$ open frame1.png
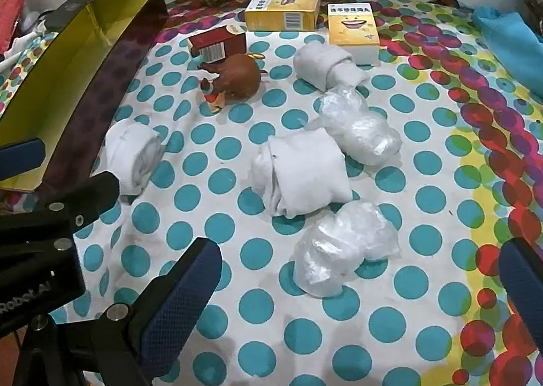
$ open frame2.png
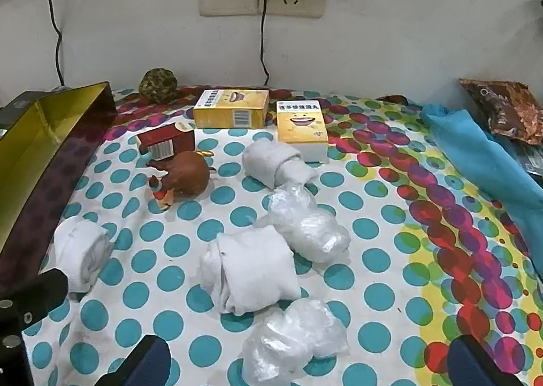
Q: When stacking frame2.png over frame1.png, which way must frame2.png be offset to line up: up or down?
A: up
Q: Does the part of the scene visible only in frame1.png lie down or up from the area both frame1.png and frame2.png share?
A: down
